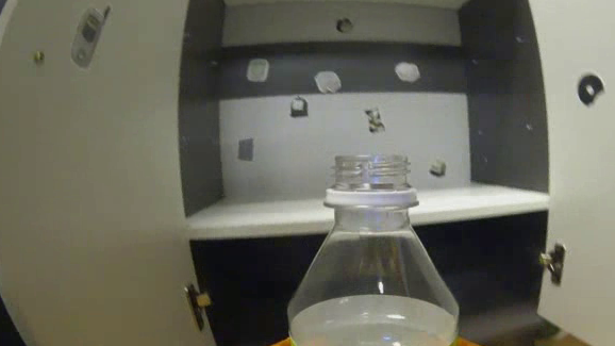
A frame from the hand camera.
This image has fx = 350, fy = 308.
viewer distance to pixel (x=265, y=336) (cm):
43.2
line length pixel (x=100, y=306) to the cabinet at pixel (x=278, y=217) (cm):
25.7
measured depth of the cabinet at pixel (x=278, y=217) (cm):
40.9
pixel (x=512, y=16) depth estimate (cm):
42.5
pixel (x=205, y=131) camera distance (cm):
51.8
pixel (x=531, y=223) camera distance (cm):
41.2
